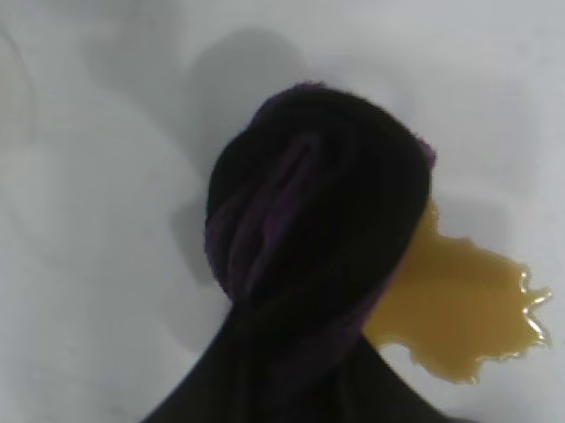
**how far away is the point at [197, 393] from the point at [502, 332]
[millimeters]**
101

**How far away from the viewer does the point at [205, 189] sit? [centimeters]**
16.8

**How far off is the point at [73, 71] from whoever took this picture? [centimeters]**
17.2

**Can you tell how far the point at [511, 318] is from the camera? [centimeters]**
15.2

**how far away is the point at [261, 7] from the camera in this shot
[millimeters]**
153

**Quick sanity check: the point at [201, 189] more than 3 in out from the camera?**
Yes.

